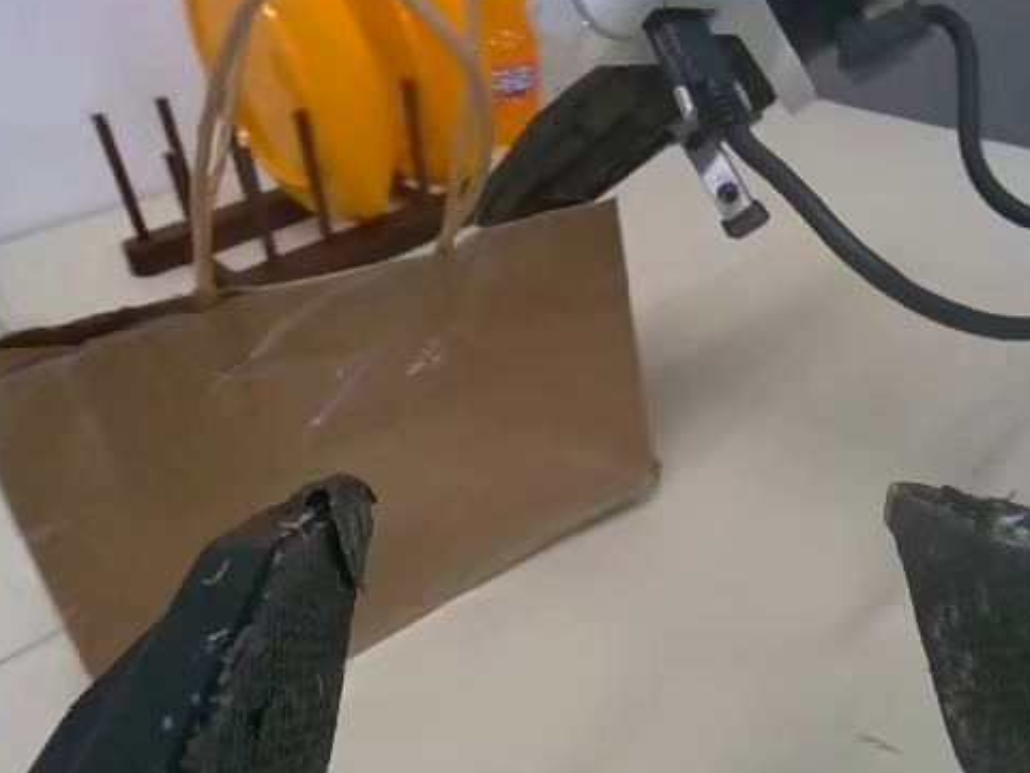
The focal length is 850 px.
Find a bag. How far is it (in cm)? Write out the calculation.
Position in the image: (466, 381)
Endpoints: (19, 529), (643, 389)
Apparent size = sqrt((643 - 19)**2 + (529 - 389)**2) = 640 px
Physical size ~ 20.3 cm
Distance from the camera = focal length * physical size / apparent size = 850 * 20.3 / 640 = 27.0 cm
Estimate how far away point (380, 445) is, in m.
0.270
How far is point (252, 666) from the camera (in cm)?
6.8
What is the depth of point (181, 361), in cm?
23.0
